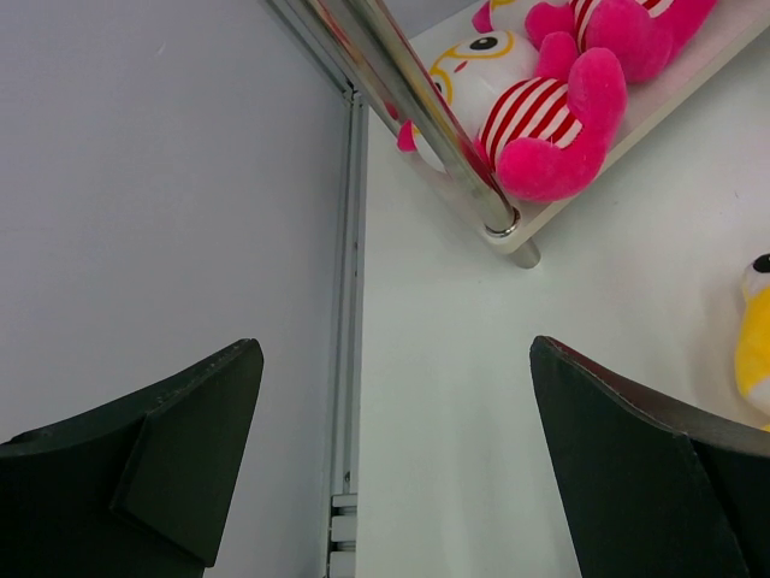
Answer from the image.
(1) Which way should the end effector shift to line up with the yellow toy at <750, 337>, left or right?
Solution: right
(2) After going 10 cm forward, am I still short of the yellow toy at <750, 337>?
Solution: no
